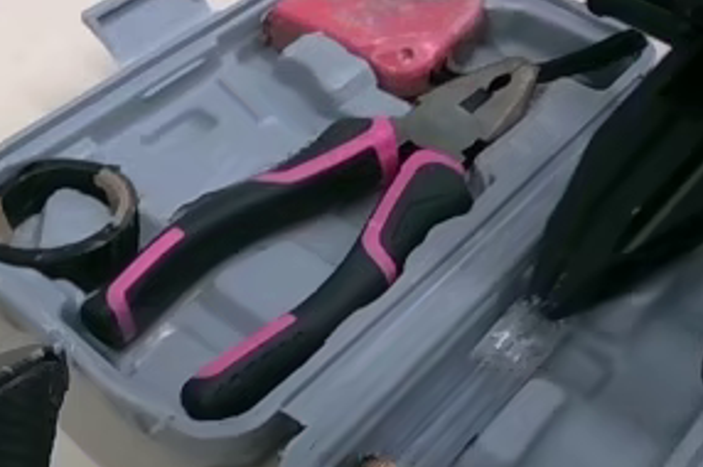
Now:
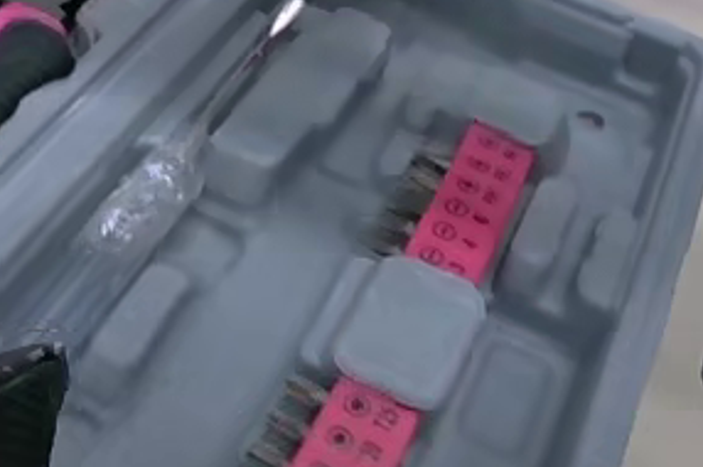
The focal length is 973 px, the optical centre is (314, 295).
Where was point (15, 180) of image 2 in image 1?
[425, 297]
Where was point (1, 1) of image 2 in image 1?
[414, 146]
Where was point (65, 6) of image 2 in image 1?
[465, 152]
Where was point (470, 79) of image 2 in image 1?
out of view
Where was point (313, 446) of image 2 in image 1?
out of view
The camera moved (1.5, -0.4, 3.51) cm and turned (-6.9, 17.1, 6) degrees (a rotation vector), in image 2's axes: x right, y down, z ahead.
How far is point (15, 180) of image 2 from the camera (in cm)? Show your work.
In image 1: (425, 297)
Lens distortion: small
Without the rotation = (425, 297) rotated by (6.9, -17.1, -6) degrees = (125, 182)
Shift in x = 125 - 15 = 110 px
Pixels from centre = 125 - 314 = -189 px
Depth = (focal length × move right - pixels from centre × move ahead) / shift = (973 × 1.5 - (-189) × 3.51) / 110 = (1459.5 - (-663.39)) / 110 = 2122.89 / 110 = 19.3 cm
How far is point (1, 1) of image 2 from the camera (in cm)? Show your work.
In image 1: (414, 146)
Lens distortion: small
Without the rotation = (414, 146) rotated by (6.9, -17.1, -6) degrees = (96, 24)
Shift in x = 96 - 1 = 95 px
Pixels from centre = 96 - 314 = -218 px
Depth = (focal length × move right - pixels from centre × move ahead) / shift = (973 × 1.5 - (-218) × 3.51) / 95 = (1459.5 - (-765.18)) / 95 = 2224.68 / 95 = 23.4 cm
